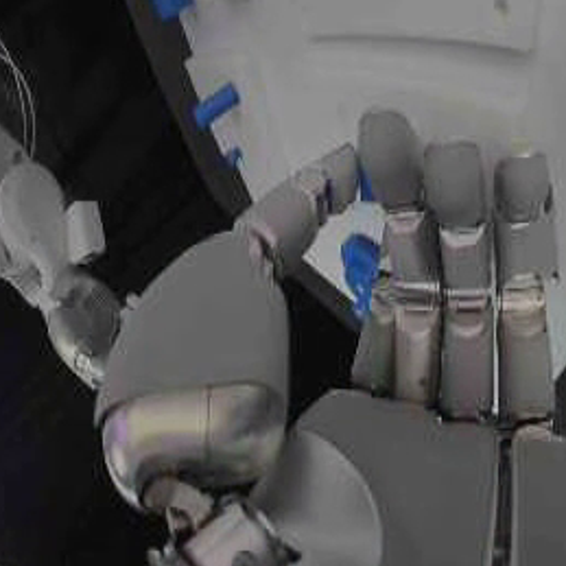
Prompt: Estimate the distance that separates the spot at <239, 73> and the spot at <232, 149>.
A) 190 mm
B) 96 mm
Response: B

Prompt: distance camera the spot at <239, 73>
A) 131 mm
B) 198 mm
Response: B

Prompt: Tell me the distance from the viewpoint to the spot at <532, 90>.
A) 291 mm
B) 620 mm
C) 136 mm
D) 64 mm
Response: D

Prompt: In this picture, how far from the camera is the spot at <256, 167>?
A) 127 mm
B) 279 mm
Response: B

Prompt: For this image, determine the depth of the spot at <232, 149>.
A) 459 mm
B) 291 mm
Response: B

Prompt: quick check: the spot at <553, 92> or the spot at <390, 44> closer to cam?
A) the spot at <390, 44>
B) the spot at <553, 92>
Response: B

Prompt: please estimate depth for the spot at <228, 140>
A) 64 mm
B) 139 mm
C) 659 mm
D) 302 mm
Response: D

